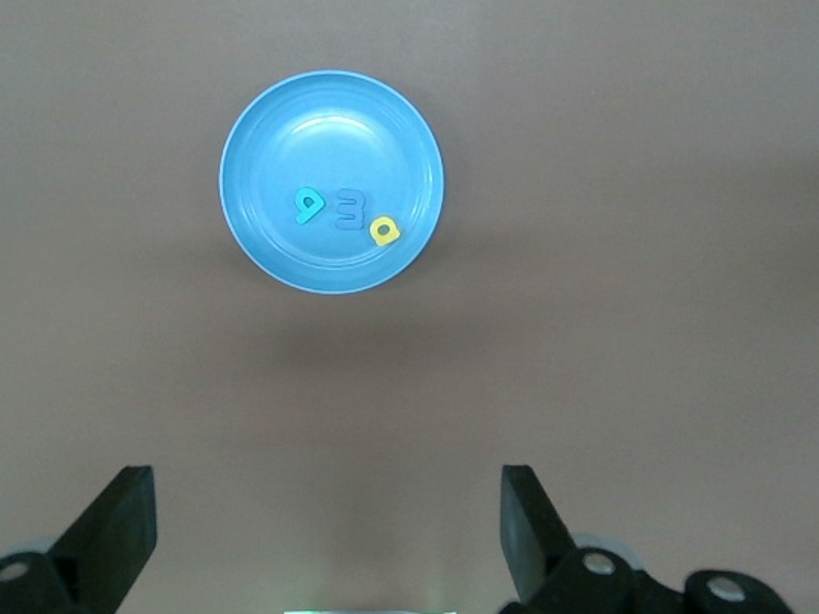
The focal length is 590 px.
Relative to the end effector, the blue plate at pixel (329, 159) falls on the left.
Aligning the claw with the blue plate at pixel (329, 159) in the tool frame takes 2.4 cm left and 11.7 cm up.
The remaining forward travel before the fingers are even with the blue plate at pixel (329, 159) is 38.0 cm.
